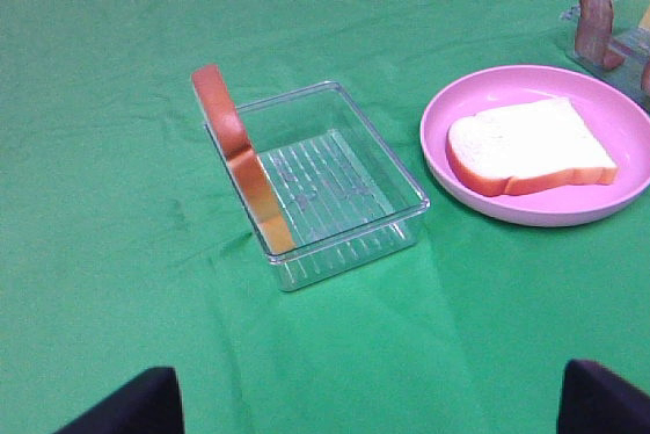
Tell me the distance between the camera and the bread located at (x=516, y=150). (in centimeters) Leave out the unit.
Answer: 51.1
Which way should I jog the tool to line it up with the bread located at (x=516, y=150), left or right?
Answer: right
